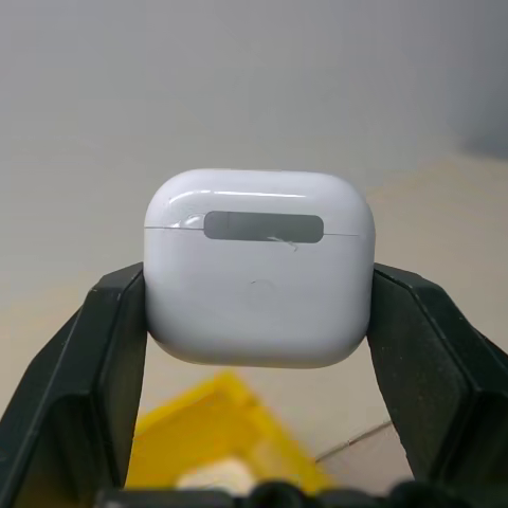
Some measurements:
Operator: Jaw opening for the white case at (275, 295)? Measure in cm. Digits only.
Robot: 4.9
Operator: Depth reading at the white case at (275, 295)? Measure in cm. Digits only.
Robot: 8.8
